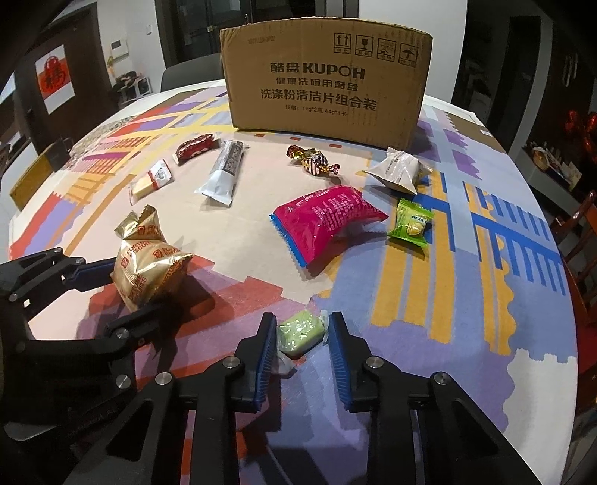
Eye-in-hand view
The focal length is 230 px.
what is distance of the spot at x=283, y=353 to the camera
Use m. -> 0.115 m
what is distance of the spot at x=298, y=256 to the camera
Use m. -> 0.144 m
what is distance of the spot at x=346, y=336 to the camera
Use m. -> 0.094 m
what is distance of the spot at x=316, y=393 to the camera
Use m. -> 0.105 m
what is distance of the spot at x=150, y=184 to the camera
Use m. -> 0.205 m
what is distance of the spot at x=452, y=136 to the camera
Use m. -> 0.289 m
